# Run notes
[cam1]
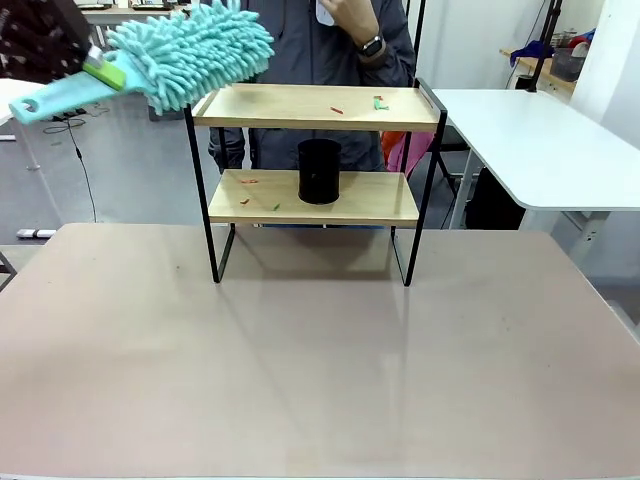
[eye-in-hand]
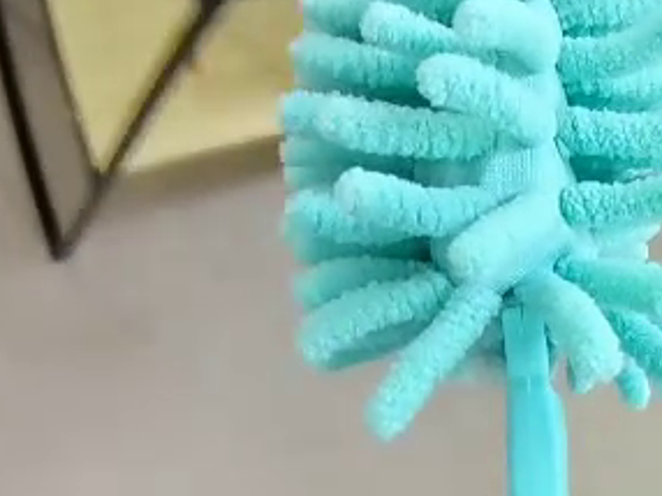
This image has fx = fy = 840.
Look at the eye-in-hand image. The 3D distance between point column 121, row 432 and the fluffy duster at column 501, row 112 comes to 46.6 centimeters.
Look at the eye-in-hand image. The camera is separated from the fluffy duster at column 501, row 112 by 11.8 centimeters.
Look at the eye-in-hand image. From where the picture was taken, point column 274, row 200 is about 61.8 centimeters away.
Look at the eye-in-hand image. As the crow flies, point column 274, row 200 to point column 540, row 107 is 50.2 centimeters.
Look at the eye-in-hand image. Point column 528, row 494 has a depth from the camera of 12.3 centimeters.
